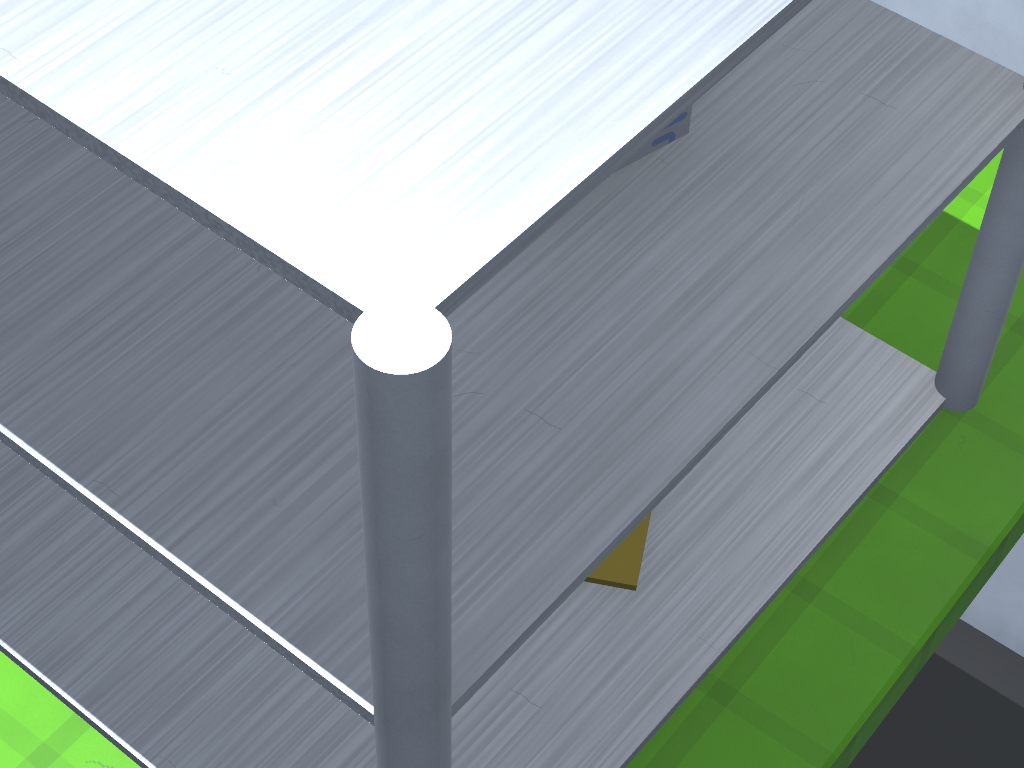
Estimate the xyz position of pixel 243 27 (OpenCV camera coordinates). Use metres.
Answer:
(-0.055, -0.073, 0.390)

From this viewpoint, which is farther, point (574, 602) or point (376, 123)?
point (574, 602)

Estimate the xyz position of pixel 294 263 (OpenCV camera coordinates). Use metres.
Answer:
(-0.040, -0.022, 0.347)

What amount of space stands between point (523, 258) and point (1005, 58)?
0.68m

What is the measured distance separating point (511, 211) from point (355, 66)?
5.1 centimetres

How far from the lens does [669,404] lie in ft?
1.69

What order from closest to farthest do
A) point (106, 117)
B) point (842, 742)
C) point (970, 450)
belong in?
point (106, 117), point (842, 742), point (970, 450)

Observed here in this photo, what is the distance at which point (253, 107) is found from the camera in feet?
1.23

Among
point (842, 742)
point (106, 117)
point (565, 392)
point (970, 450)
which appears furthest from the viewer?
point (970, 450)

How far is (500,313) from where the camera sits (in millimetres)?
536

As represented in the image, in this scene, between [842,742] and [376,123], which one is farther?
[842,742]

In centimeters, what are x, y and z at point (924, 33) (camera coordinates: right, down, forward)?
(13.4, -11.3, 61.9)

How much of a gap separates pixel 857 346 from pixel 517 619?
294 mm

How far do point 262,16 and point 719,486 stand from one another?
0.33m

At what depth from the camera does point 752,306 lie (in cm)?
54.0

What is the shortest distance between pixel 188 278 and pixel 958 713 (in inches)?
41.16

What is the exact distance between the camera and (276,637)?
18.33 inches

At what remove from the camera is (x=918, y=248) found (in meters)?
0.77

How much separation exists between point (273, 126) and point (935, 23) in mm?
862

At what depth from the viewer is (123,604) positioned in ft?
2.10

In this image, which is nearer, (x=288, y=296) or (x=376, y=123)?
(x=376, y=123)

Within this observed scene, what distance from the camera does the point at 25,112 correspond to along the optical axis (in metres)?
0.58

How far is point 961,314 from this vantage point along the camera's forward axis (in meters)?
0.68
